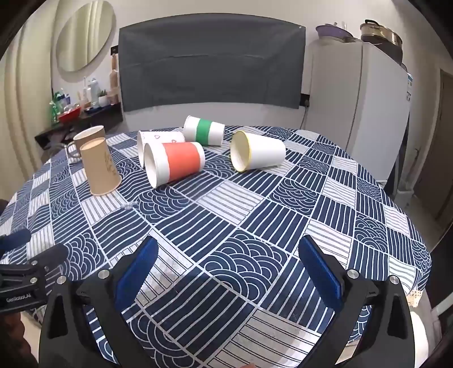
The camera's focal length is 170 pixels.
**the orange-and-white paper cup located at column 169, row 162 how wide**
6 cm

